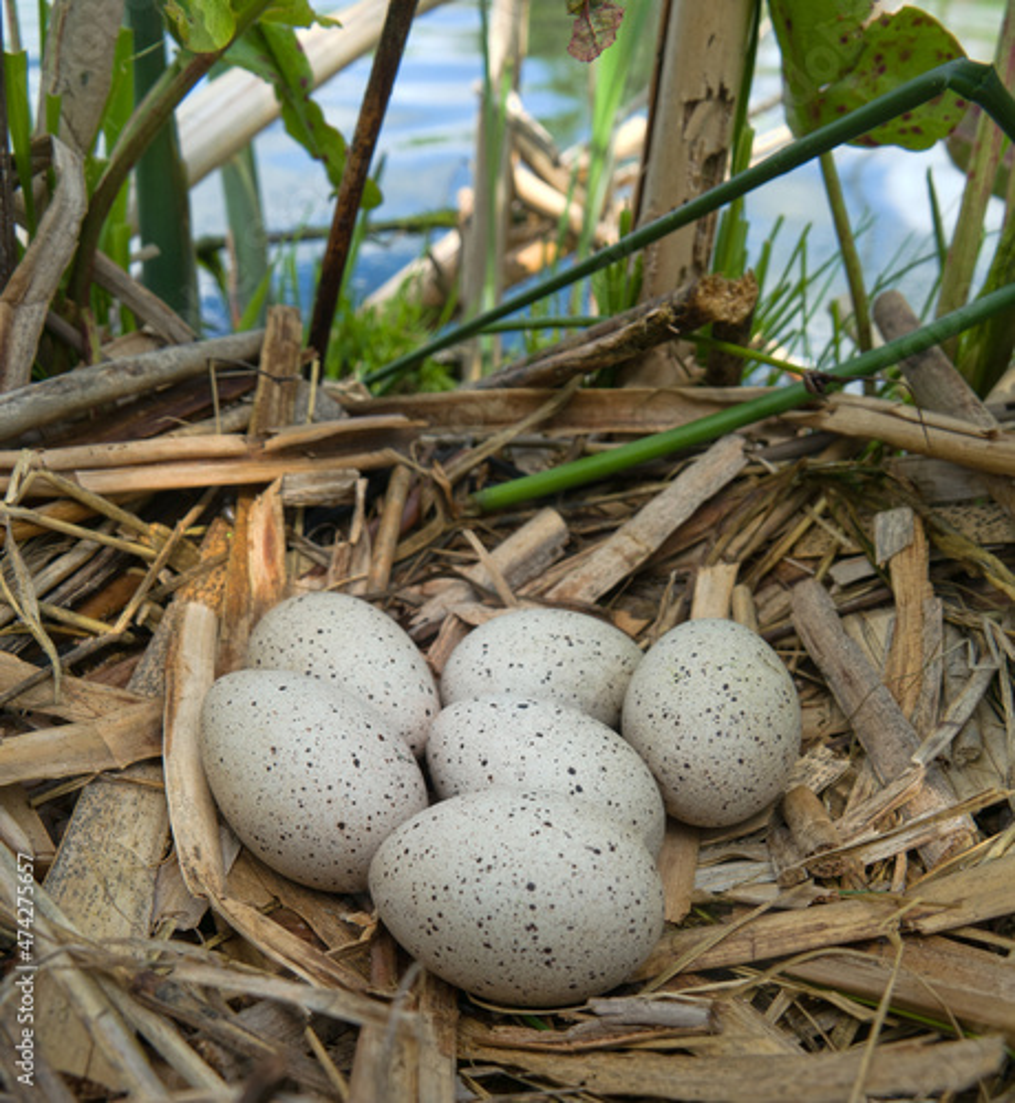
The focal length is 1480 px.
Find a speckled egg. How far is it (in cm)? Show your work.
Position in the image: (519, 896)
Edges: (371, 870), (660, 921)
Size in the image = √((660 − 371)² + (921 − 870)²) = 293 px
Actual size ≈ 5.5 cm
Depth = focal length × actual size / size in the image = 1480 × 5.5 / 293 = 27.8 cm
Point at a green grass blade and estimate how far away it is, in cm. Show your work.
Position in the image: (246, 237)
Edges: (241, 151), (254, 325)
Size in the image = √((254 − 241)² + (325 − 151)²) = 174 px
Actual size ≈ 6.3 cm
Depth = focal length × actual size / size in the image = 1480 × 6.3 / 174 = 53.6 cm
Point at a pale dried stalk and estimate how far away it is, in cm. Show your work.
Position in the image: (188, 751)
Edges: (188, 603), (197, 894)
Size in the image = √((197 − 188)² + (894 − 603)²) = 291 px
Actual size ≈ 6.1 cm
Depth = focal length × actual size / size in the image = 1480 × 6.1 / 291 = 31.0 cm
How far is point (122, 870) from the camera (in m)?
0.294
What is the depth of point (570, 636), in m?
0.330
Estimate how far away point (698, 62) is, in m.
0.356
